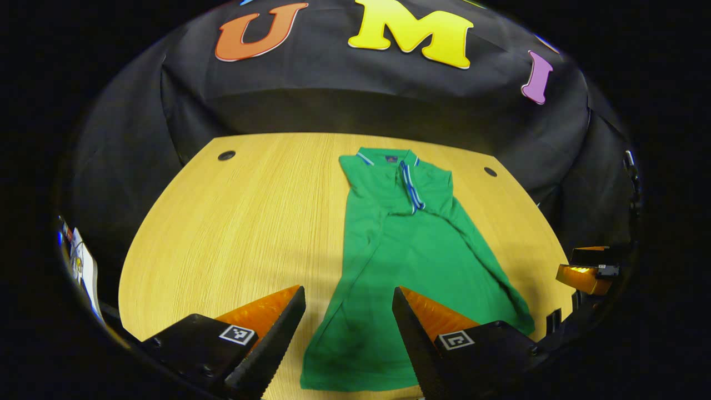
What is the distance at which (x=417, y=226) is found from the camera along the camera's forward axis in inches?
11.98

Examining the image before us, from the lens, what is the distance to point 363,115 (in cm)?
45.2

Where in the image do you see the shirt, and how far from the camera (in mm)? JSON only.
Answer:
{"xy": [411, 250], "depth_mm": 272}

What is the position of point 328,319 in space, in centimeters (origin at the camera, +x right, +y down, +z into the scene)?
(-3.5, 18.0, 19.1)

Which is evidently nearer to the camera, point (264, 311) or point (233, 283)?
point (264, 311)

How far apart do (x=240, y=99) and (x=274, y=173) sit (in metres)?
0.29

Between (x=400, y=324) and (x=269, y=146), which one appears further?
(x=269, y=146)

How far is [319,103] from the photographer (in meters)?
0.40

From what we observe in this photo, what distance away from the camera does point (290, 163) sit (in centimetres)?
40.6

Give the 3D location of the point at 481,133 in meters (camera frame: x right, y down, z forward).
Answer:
(0.460, -0.288, 0.479)

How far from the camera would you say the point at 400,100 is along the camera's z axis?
1.325 ft

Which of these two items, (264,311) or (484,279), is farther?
(484,279)

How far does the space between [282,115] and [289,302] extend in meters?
0.51

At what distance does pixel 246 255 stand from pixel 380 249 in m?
0.22

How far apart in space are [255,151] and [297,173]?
18.6cm

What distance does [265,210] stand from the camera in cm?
30.6

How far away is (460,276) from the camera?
238mm

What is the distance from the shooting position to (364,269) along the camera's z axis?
0.25 metres
